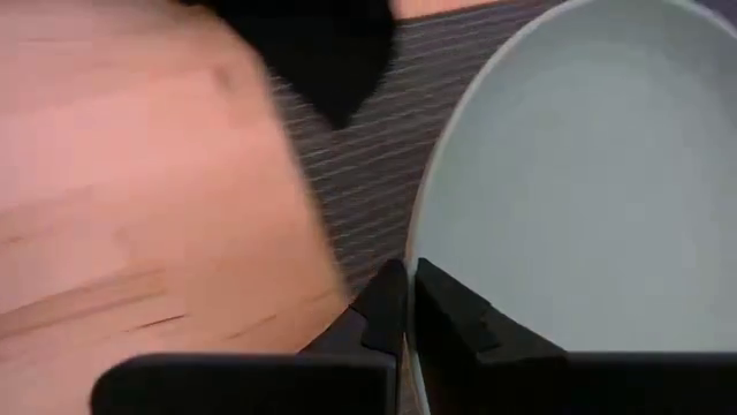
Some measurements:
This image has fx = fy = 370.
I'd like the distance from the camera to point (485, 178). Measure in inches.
4.9 inches

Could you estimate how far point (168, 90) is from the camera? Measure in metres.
0.205 metres

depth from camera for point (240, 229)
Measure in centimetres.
20.9 centimetres

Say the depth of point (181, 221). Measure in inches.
7.9 inches

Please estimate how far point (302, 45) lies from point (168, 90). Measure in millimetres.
82 millimetres

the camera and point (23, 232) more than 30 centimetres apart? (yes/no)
No

